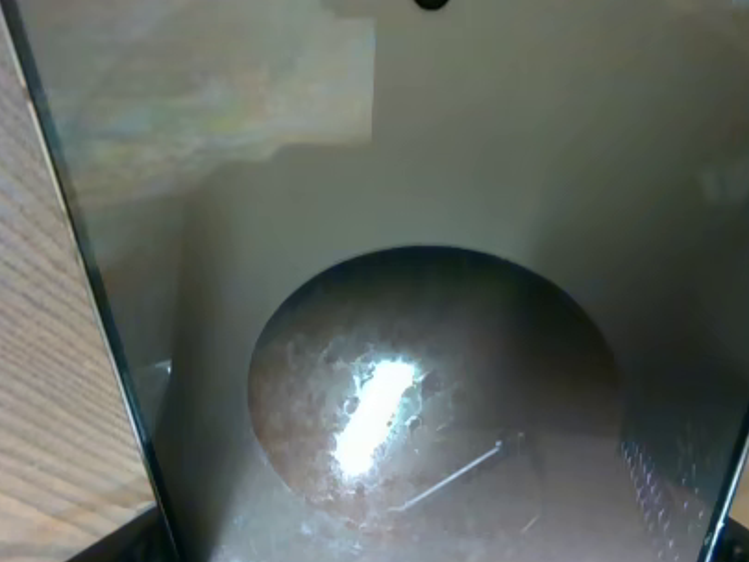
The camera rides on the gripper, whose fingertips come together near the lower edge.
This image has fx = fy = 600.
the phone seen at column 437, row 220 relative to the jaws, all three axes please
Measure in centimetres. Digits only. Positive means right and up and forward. (+0.0, +5.2, +0.1)
